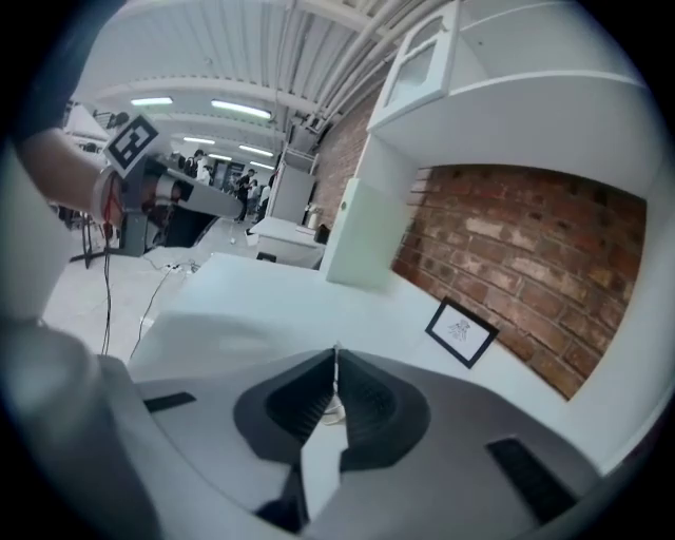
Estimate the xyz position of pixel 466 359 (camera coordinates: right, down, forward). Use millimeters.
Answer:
(295, 208, 279)

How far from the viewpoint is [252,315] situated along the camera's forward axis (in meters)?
0.258

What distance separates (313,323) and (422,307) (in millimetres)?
335

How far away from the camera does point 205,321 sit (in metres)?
0.202

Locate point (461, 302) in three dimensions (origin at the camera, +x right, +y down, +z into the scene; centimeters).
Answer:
(36.5, 9.8, 40.1)

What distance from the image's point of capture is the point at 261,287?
1.151 feet

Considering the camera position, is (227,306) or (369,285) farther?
(369,285)

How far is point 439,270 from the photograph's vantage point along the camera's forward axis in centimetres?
48.6

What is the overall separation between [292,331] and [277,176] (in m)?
2.480

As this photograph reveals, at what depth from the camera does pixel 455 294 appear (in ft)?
1.389

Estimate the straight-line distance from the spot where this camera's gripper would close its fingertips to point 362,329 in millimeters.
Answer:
241

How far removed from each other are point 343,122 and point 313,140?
1526mm

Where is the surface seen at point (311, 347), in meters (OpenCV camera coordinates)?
(-0.045, 0.127, 0.240)

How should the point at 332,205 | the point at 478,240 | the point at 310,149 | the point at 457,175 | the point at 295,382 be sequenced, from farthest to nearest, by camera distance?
the point at 310,149 > the point at 332,205 > the point at 457,175 > the point at 478,240 > the point at 295,382

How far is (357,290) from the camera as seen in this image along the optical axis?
20.38 inches

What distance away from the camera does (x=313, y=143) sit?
308.1cm

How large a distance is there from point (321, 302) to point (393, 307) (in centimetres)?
24.1

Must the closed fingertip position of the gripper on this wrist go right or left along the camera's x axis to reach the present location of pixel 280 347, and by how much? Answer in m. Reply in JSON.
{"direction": "left", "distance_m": 0.084}

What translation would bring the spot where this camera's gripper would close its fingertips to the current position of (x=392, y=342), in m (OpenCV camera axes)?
(0.122, 0.104, 0.207)

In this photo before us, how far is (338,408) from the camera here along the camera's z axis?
15.3 cm

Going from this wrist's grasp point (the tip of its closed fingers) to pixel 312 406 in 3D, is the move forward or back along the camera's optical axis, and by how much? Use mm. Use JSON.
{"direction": "back", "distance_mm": 30}

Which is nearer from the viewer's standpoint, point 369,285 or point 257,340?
point 257,340

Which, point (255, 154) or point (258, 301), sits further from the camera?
point (255, 154)

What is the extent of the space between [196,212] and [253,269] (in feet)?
0.909

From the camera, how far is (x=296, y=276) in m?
0.468

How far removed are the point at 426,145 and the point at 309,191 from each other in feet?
7.363

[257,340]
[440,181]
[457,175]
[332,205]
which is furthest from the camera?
[332,205]
